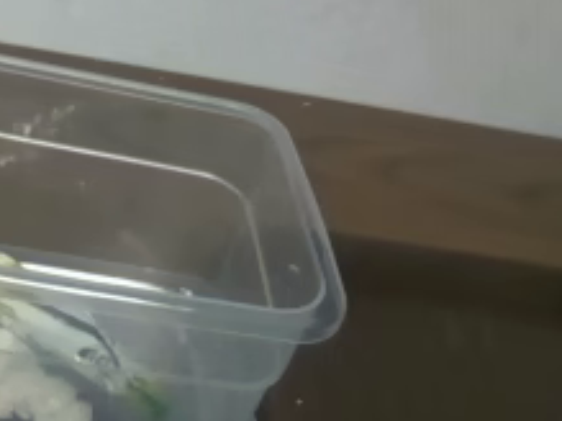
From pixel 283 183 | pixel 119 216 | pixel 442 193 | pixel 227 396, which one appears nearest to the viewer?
pixel 227 396

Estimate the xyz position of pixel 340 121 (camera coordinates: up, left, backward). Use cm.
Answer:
(6.4, -3.9, -62.7)

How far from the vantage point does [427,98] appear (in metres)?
0.68

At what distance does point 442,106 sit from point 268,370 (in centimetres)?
46.4

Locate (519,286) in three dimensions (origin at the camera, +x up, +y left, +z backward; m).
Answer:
(-0.041, -0.125, -0.489)

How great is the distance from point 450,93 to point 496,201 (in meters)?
0.12

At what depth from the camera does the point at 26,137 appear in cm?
32.9

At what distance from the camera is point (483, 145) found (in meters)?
0.67

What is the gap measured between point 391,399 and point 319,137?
25.1 cm

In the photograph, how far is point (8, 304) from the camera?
225 mm

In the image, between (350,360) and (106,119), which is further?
(350,360)

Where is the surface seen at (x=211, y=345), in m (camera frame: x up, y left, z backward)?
(-0.039, 0.021, -0.245)

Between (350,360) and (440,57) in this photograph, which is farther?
(440,57)

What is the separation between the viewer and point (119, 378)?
250 millimetres

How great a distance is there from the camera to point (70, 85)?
0.32 m

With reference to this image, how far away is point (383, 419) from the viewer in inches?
14.43

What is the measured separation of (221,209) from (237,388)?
0.11 meters

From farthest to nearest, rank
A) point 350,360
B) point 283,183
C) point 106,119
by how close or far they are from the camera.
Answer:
point 350,360
point 106,119
point 283,183

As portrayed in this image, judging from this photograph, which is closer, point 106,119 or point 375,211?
point 106,119

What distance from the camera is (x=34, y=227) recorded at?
1.172 ft

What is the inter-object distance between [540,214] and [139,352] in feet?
1.33

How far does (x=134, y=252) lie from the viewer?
0.37 metres

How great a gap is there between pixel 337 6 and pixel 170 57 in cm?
12.5
